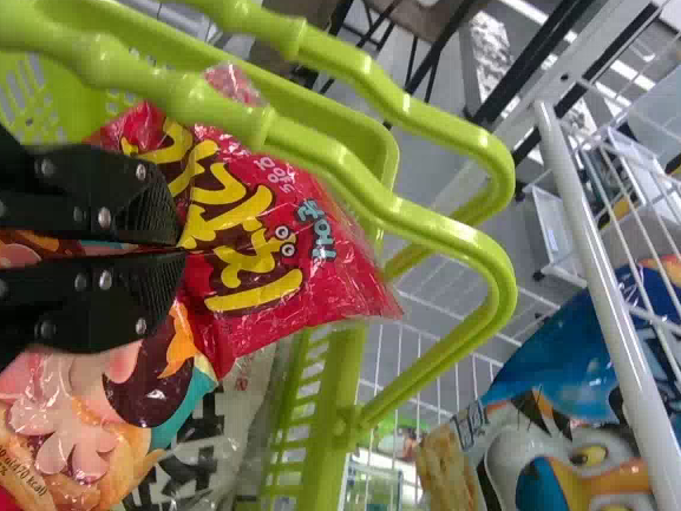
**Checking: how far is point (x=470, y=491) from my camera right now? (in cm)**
36.6 cm

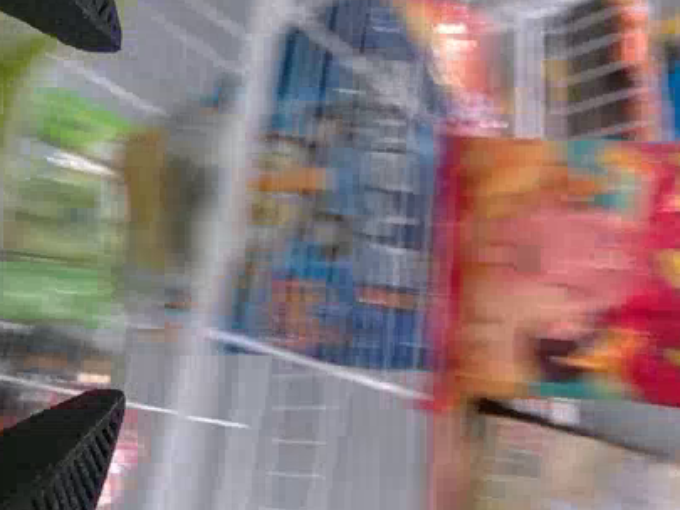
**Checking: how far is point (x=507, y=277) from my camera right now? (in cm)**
36.3 cm

